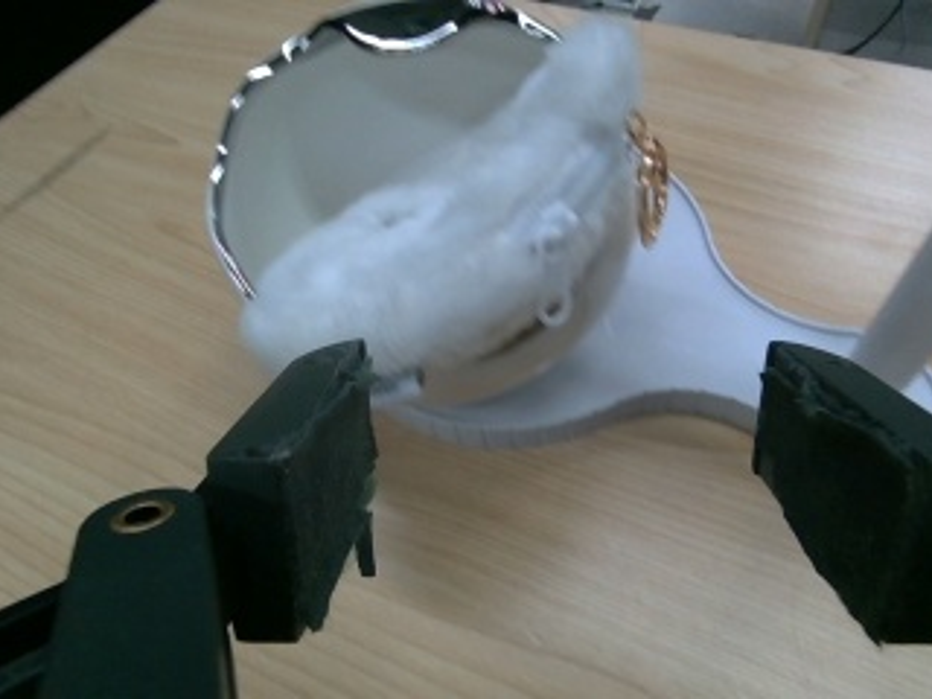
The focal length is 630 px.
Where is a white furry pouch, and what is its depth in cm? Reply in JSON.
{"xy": [435, 199], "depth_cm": 14.6}
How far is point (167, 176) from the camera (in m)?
0.342
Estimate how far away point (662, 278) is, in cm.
25.6
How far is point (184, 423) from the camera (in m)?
0.256
